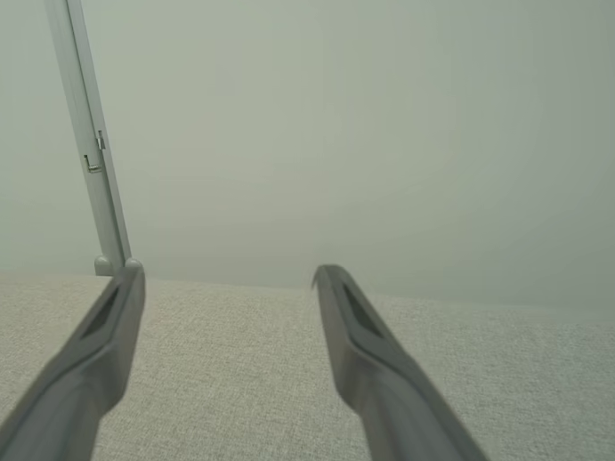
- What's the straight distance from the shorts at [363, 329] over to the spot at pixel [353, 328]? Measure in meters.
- I don't see any shorts in this image.
